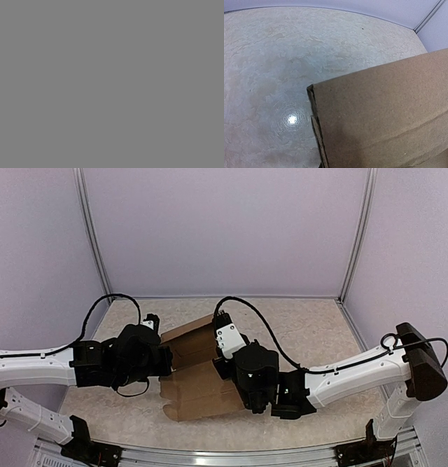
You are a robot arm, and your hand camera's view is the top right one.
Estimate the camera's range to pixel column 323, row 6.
Around 19.6 inches.
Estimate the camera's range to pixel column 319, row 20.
Around 16.5 inches.
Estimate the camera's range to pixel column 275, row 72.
Around 11.2 inches.
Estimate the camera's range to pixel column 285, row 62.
Around 12.0 inches.
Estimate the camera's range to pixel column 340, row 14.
Around 18.6 inches.
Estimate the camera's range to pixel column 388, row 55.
Around 17.2 inches.
